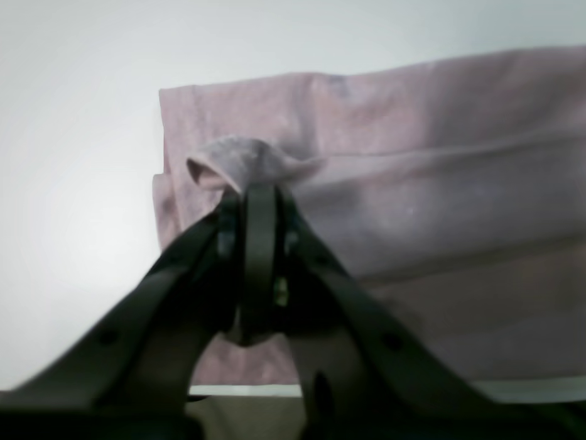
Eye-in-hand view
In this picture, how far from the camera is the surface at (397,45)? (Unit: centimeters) The surface at (397,45) sits about 17.3 cm away.
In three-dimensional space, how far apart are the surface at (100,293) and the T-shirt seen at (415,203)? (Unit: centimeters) I get 16.4 cm.
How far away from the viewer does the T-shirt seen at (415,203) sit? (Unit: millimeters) Close to 166 mm.
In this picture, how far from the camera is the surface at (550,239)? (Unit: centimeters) Estimated at 17.1 cm.
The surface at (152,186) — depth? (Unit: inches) I'd say 6.6 in.
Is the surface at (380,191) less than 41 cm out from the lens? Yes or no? yes
